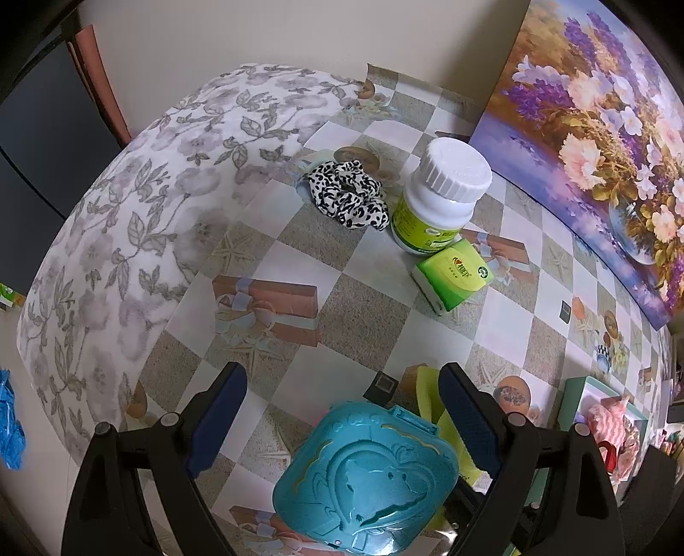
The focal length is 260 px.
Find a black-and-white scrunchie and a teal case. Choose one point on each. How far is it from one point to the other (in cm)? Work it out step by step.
Black-and-white scrunchie: at (345, 193), depth ≈ 21.3 cm
Teal case: at (374, 471), depth ≈ 9.8 cm
Gap across the image ≈ 16.6 cm
Depth gap = 21.3 - 9.8 = 11.5 cm
Distance = √(gap across the image² + depth gap²) = √(16.6² + 11.5²) = 20.2 cm
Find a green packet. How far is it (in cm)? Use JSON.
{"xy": [452, 275], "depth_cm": 20.4}
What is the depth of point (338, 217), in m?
0.226
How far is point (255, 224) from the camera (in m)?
0.234
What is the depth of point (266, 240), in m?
0.229
